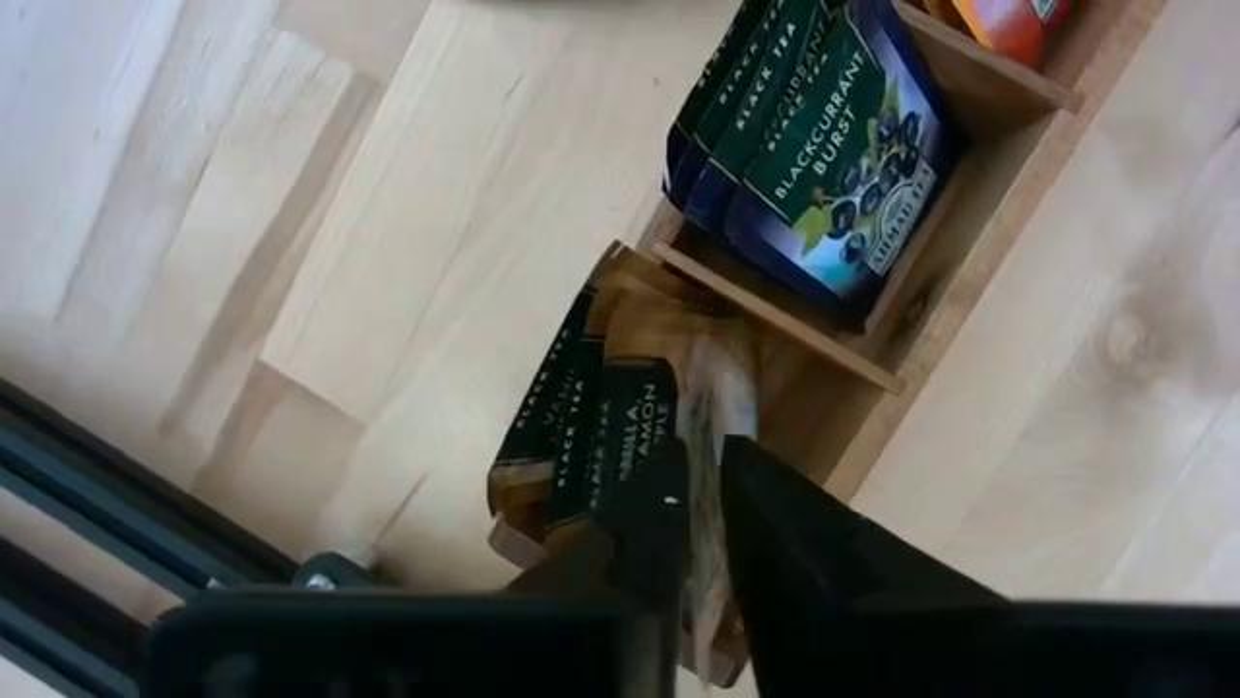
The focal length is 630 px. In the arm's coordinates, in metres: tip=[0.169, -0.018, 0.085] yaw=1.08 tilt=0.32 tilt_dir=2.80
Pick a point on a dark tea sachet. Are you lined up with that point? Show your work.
Dark tea sachet: at (619, 431)
Spot straight below the gripper: (672, 404)
Offset right in the picture: about -0.013 m
Offset up in the picture: about 0.002 m
Picture right, in the arm's axes = (cos(yaw), sin(yaw)) = (cos(1.08), sin(1.08)) = (0.471, 0.882)
Picture up, in the arm's axes = (-sin(yaw), cos(yaw)) = (-0.882, 0.471)
Move = offset right * picture right + offset up * picture up = -0.013 * (0.471, 0.882) + 0.002 * (-0.882, 0.471) = (-0.008, -0.011) m
Goal = tip + move = (0.169, -0.018) + (-0.008, -0.011) = (0.161, -0.029) m
Length of the move = sqrt((-0.008)^2 + (-0.011)^2) = 0.014 m
Lined up (within 0.02 m)? 0.014 < 0.02, so yes
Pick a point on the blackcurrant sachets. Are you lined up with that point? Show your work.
Blackcurrant sachets: at (834, 158)
Spot straight below the gripper: (672, 404)
Offset right in the picture: about 0.038 m
Offset up in the picture: about 0.065 m
Picture right, in the arm's axes = (cos(yaw), sin(yaw)) = (cos(1.08), sin(1.08)) = (0.471, 0.882)
Picture up, in the arm's axes = (-sin(yaw), cos(yaw)) = (-0.882, 0.471)
Move = offset right * picture right + offset up * picture up = 0.038 * (0.471, 0.882) + 0.065 * (-0.882, 0.471) = (-0.039, 0.064) m
Goal = tip + move = (0.169, -0.018) + (-0.039, 0.064) = (0.130, 0.046) m
Length of the move = sqrt((-0.039)^2 + 0.064^2) = 0.075 m
Lined up (within 0.02 m)? 0.075 >= 0.02, so no
